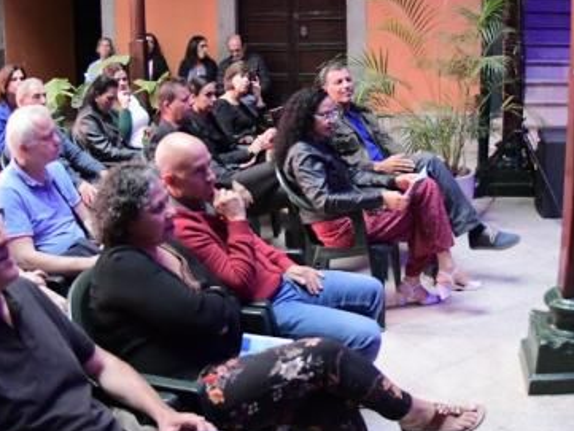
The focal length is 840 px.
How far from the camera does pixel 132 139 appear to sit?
7030mm

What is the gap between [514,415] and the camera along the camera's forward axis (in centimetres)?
320

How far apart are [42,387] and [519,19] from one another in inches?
213

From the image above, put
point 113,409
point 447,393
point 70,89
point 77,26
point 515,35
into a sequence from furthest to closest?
point 77,26 > point 70,89 > point 515,35 > point 447,393 > point 113,409

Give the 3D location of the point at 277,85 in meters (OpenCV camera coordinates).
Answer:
(-0.10, -1.60, 10.10)

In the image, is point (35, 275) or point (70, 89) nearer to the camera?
point (35, 275)

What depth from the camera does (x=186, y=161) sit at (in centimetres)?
293

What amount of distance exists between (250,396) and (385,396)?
45cm

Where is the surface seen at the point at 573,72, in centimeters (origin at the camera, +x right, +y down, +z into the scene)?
(114, -57, 321)

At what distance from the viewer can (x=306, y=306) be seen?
3109 mm

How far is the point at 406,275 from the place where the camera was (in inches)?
177

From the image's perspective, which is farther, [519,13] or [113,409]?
[519,13]

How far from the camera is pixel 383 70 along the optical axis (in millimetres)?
8482

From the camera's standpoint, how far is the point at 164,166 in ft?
9.68

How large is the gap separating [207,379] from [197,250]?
0.61m

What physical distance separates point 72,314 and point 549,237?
147 inches

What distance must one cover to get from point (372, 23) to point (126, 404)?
754 cm

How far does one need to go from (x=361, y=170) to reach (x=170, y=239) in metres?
1.98

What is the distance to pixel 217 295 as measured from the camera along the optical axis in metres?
2.66

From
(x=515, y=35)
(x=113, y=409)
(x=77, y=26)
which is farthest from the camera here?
(x=77, y=26)

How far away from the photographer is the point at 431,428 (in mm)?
2940

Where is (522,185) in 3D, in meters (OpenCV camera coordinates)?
(1.86, -0.24, 6.46)
